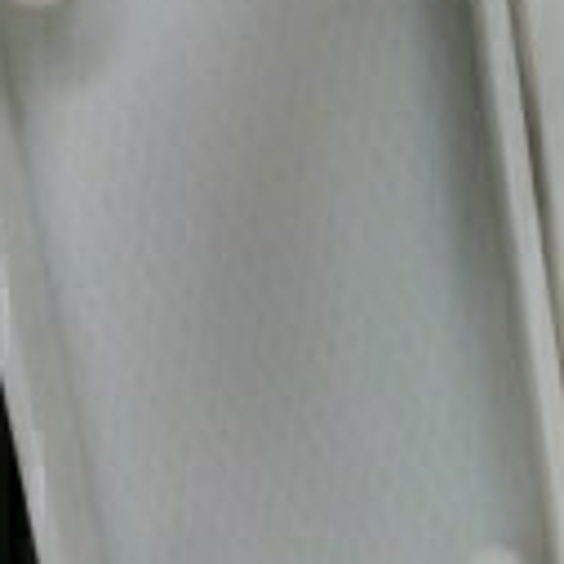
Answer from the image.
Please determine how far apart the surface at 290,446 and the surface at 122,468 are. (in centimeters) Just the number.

5.5

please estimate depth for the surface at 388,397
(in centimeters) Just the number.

21.8

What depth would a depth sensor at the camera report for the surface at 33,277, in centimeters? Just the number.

22.2

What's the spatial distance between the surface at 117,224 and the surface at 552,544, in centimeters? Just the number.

14.3

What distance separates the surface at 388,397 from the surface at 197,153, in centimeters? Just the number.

7.3

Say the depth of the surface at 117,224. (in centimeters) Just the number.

22.6

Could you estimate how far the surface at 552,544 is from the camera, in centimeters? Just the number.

19.8

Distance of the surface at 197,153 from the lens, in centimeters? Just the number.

22.1

